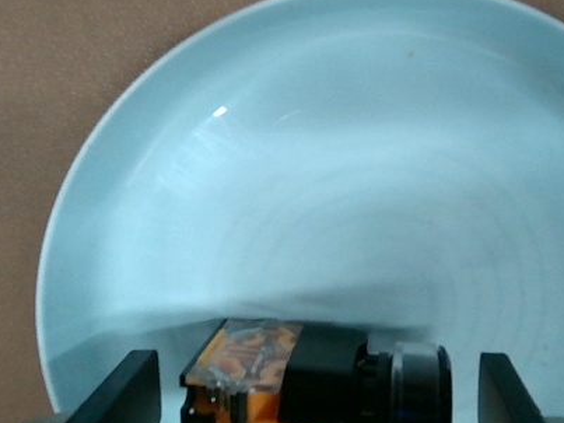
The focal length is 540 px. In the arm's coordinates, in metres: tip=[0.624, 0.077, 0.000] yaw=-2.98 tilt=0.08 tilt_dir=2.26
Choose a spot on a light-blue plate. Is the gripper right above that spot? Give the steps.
Light-blue plate: pixel (399, 157)
Where the gripper would land: (318, 382)
Error right in the picture ≈ 0.025 m
Error up in the picture ≈ 0.068 m
Picture right, in the arm's axes = (cos(yaw), sin(yaw)) = (cos(-2.98), sin(-2.98)) = (-0.987, -0.161)
Picture up, in the arm's axes = (-sin(yaw), cos(yaw)) = (0.161, -0.987)
Move = error right × picture right + error up × picture up = 0.025 × (-0.987, -0.161) + 0.068 × (0.161, -0.987) = (-0.014, -0.071) m
Target = tip + move = (0.624, 0.077) + (-0.014, -0.071) = (0.610, 0.006) m
Distance to move = √((-0.014)² + (-0.071)²) = 0.072 m
Lined up (within 0.02 m)? 0.072 ≥ 0.02, so no
